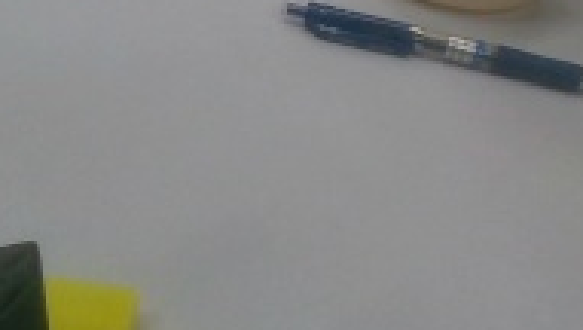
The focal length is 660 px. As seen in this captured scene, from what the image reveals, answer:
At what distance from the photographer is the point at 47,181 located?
0.201 meters

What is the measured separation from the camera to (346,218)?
209mm

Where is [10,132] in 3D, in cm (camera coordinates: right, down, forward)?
(-9.2, -1.0, 21.6)

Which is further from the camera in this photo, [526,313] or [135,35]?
[135,35]

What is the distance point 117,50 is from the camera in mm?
264

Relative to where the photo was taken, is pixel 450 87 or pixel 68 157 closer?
pixel 68 157

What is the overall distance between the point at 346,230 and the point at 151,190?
0.062m

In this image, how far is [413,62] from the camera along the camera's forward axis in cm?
29.1

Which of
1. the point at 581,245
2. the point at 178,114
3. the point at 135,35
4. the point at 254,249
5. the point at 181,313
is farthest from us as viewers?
the point at 135,35

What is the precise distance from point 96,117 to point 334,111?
0.087 m

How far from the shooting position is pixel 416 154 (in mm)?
241

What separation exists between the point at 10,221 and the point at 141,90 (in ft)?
0.257

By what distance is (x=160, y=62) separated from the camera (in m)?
0.261

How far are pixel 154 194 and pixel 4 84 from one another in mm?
77

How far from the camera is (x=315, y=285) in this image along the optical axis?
186 millimetres

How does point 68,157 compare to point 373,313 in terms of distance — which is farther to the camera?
point 68,157

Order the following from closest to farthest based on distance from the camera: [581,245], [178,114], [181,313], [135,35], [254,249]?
[181,313] → [254,249] → [581,245] → [178,114] → [135,35]

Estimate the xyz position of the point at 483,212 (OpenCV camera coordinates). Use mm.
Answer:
(64, 16, 222)

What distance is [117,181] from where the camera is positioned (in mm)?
206

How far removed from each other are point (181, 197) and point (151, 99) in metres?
0.053

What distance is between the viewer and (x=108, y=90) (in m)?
0.243

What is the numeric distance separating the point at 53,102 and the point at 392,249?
0.127 m

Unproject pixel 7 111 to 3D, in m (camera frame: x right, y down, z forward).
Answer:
(-0.097, -0.018, 0.225)
